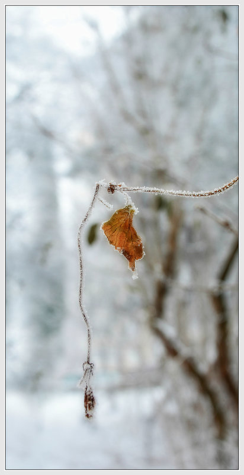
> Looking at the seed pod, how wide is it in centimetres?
0.7
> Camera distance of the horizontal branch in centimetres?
30.0
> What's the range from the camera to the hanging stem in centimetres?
29.6
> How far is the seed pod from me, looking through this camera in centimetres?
30.0
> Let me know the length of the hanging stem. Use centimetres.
12.9
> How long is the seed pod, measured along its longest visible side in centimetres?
2.0
